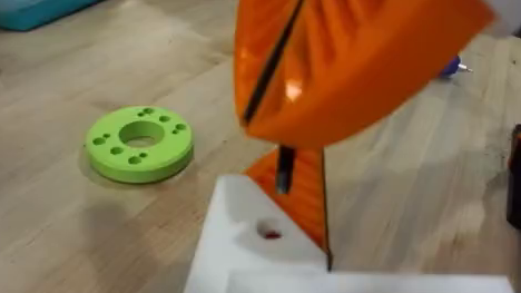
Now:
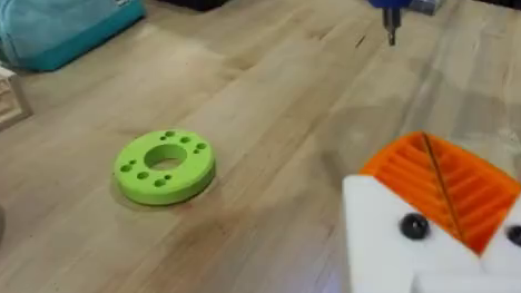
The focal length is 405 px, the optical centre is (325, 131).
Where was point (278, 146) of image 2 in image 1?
hidden
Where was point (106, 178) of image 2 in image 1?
[75, 150]
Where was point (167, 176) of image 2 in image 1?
[142, 154]
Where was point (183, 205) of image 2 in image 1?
[157, 185]
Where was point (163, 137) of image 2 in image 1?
[140, 113]
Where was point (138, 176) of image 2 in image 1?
[111, 151]
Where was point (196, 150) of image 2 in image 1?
[175, 131]
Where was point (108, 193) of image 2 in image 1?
[76, 165]
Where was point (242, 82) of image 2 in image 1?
[226, 68]
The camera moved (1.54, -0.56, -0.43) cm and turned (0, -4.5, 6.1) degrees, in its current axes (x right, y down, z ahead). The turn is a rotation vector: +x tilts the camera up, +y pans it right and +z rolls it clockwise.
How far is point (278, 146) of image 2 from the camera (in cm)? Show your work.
Same point in image 1: hidden, so can't triangulate
Estimated depth ≈ 44.1 cm
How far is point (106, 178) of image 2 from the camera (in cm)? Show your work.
Same point in image 1: (75, 150)
Lens distortion: small
With the camera's turn undone = (75, 150) rotated by (0, 4.5, -6.1) degrees = (120, 173)
Disparity in x = 120 - 106 = 14 px
Pixels from centre = 120 - 325 = -205 px
Depth = (focal length · move right - pixels from centre · move ahead) / disparity = (405 · 1.54 - (-205) · (-0.43)) / 14 = (623.7 - 88.15) / 14 = 535.55 / 14 = 38.3 cm
